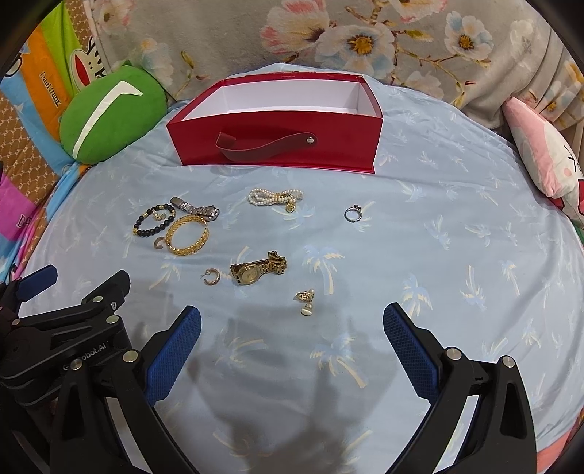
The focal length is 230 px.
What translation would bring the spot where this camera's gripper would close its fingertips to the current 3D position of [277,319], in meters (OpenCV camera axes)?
(-0.015, 0.030, 0.066)

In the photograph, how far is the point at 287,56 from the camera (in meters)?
0.447

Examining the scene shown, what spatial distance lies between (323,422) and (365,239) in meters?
0.188

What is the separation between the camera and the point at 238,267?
0.217 metres

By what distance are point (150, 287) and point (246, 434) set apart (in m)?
0.184

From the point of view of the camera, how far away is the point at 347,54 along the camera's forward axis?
0.425 meters

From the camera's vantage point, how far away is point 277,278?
0.720ft

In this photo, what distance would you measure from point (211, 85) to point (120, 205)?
454mm

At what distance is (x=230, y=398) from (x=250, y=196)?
23.1cm

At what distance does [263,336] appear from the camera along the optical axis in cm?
18.6

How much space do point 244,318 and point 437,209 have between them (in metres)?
0.279

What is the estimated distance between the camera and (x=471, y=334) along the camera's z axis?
165 mm

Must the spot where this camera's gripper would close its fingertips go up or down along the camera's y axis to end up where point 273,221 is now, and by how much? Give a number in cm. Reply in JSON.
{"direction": "up", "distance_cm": 6.5}

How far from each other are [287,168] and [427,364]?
0.290 meters

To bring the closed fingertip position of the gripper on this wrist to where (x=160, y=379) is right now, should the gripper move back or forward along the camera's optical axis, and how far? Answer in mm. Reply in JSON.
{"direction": "back", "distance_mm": 67}

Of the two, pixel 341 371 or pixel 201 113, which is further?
pixel 201 113

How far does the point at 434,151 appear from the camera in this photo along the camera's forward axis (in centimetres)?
35.8

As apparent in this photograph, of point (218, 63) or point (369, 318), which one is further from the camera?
point (218, 63)

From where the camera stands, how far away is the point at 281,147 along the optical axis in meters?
0.286

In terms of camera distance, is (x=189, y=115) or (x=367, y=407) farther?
(x=189, y=115)

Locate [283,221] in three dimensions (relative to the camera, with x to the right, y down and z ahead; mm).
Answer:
(-12, -28, 263)

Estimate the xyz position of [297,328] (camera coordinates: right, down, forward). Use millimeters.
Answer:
(3, 73, 189)

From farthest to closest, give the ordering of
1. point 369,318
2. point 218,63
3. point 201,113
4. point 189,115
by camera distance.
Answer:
point 218,63, point 201,113, point 189,115, point 369,318

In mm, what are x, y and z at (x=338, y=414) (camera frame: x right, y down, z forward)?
(36, 135, 141)

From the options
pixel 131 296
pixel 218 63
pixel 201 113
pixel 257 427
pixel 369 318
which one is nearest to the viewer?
pixel 257 427

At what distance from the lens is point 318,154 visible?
30.8cm

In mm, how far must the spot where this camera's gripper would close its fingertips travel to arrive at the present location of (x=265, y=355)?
78
